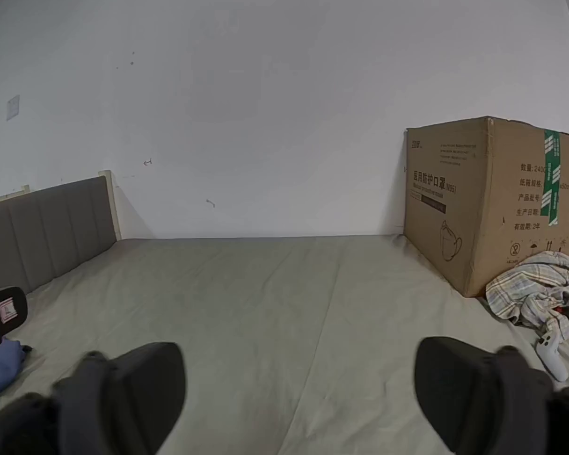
camera to the point at (x=297, y=393) distance pls
Answer in a sentence. It's 15.7 inches away.
Give me the range from the camera to the point at (x=351, y=206). Tell me briefly. Close to 46.7 inches.
what is distance of the point at (x=530, y=258) to the camera
Tell me briefly. About 21.2 inches from the camera.
the point at (x=390, y=341) further than 30 inches from cam
Yes or no? No
What depth would a depth sensor at the camera report for the point at (x=487, y=281)? Tell me briefly. Approximately 23.4 inches.
Where along the depth axis is the point at (x=211, y=133), counting from the camera? Tell me briefly. Roughly 45.2 inches from the viewpoint.
Estimate the camera's range to the point at (x=216, y=135). Tell me briefly. Roughly 45.2 inches from the viewpoint.
